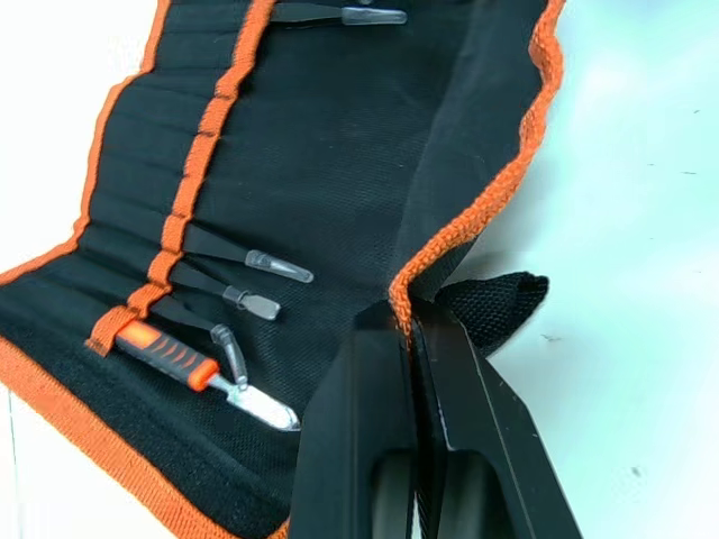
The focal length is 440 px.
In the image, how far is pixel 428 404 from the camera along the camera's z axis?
0.063 metres

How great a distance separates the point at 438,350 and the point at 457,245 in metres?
0.036

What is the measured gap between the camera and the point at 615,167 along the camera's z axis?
4.31 inches

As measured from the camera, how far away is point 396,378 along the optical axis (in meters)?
0.065

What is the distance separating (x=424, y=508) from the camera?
0.065 meters

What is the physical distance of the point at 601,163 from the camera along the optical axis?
4.37 inches

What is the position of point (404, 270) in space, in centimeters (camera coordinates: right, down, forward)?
(0.9, 0.0, 9.2)

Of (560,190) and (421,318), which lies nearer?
(421,318)

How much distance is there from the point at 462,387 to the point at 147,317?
0.408ft

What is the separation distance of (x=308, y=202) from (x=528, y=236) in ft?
0.226

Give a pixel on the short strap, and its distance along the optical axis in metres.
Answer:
(499,310), 0.104 metres

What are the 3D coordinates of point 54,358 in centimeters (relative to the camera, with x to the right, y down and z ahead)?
(-10.5, 3.1, 15.1)

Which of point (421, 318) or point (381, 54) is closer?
point (421, 318)

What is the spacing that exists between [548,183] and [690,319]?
0.045 metres

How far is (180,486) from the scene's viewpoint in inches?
4.67

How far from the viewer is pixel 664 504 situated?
0.299 ft

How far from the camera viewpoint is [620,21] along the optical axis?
0.116m

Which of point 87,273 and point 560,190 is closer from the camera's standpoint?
point 560,190
